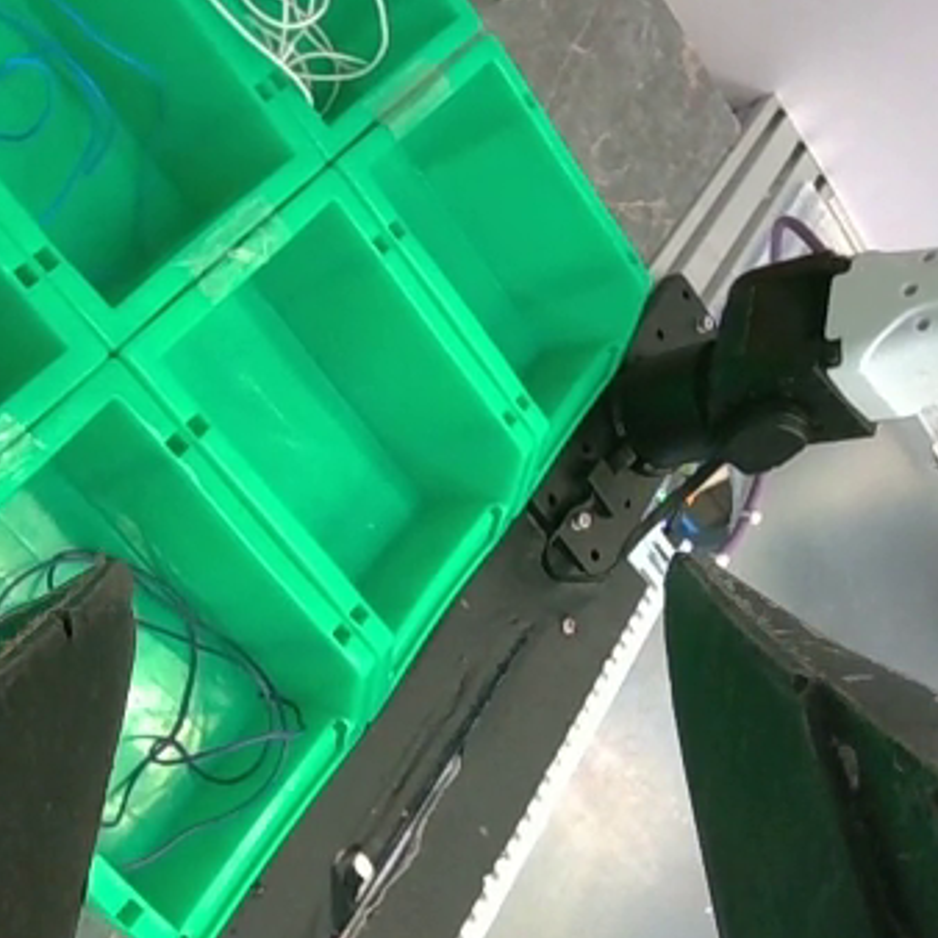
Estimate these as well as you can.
<question>Which way is the green tray seen at (106, 475) from the gripper, left or right?</question>
<answer>left</answer>
<question>Measured only along the gripper's pointing direction, how far away from the fingertips is the green tray seen at (106, 475), in meters? Round it.</question>
<answer>about 0.16 meters</answer>
